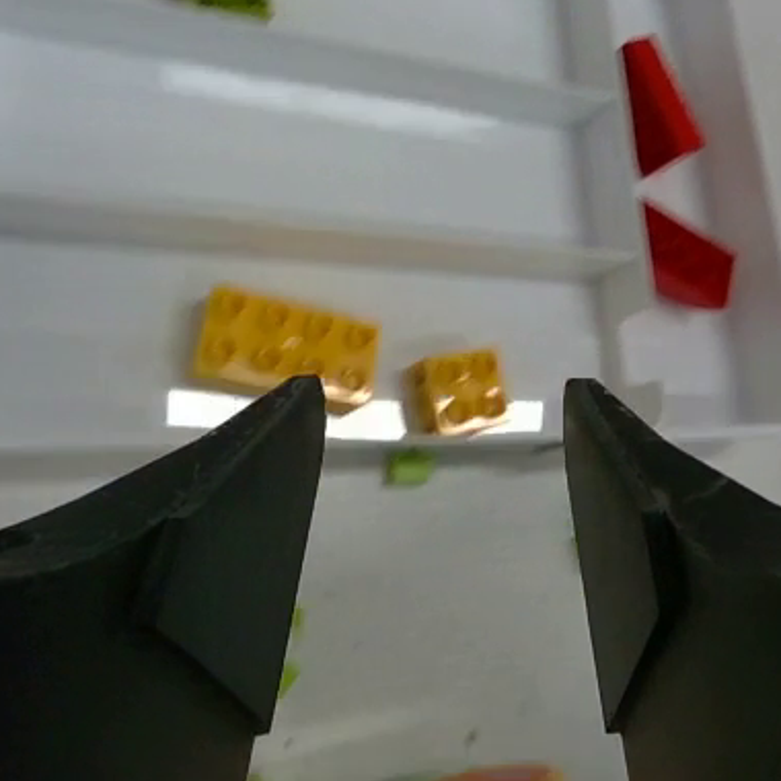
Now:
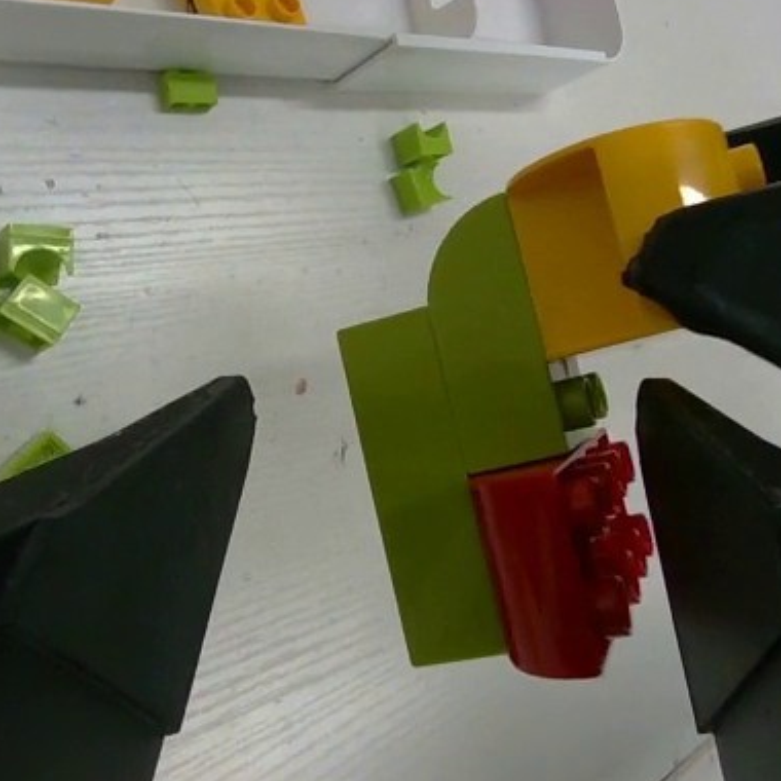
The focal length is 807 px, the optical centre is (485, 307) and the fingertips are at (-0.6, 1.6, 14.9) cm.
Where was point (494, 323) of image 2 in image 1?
out of view
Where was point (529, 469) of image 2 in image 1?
out of view
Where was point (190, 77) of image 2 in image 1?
[412, 459]
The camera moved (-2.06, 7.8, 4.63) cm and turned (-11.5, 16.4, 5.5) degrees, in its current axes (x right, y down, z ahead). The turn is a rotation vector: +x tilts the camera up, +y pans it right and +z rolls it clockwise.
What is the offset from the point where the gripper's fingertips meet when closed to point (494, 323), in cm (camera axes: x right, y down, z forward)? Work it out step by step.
In image 1: out of view, so can't triangulate
Depth by eye ≈ 13.8 cm
Right of the camera = (x − centre x) × depth ÷ focal length = (494 − 485) × 13.8 ÷ 807 = 0.2 cm
Down from the camera = (y − centre y) × depth ÷ focal length = (323 − 307) × 13.8 ÷ 807 = 0.3 cm
Offset = (right, down, depth) − fingertips = (0.2, 0.3, 13.8) − (-0.6, 1.6, 14.9) = (0.8, -1.3, -1.1) cm
Is that point where the fingertips would close? maybe
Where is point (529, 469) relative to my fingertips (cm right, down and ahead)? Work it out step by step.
In image 1: out of view, so can't triangulate
Depth by eye ≈ 13.4 cm
Right of the camera = (x − centre x) × depth ÷ focal length = (529 − 485) × 13.4 ÷ 807 = 0.7 cm
Down from the camera = (y − centre y) × depth ÷ focal length = (469 − 307) × 13.4 ÷ 807 = 2.7 cm
Offset = (right, down, depth) − fingertips = (0.7, 2.7, 13.4) − (-0.6, 1.6, 14.9) = (1.3, 1.1, -1.5) cm
Is that point where the fingertips would close? yes
